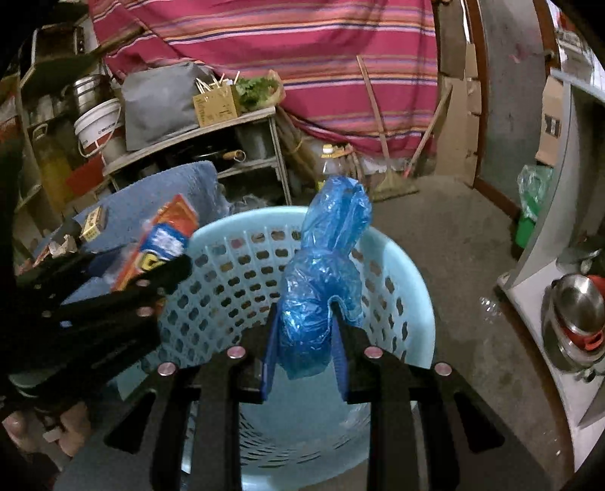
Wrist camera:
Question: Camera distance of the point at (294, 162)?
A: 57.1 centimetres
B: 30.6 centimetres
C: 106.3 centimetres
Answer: C

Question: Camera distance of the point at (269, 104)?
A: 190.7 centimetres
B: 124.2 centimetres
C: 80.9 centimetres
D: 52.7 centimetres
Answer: C

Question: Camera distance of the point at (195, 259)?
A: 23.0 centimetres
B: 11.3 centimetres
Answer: A

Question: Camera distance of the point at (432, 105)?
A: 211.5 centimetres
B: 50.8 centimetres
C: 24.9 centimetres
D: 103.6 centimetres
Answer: D

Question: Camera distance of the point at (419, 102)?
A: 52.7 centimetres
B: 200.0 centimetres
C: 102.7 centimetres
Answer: C

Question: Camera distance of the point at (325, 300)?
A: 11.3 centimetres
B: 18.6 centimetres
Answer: A

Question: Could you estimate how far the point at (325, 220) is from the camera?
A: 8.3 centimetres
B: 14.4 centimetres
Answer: B

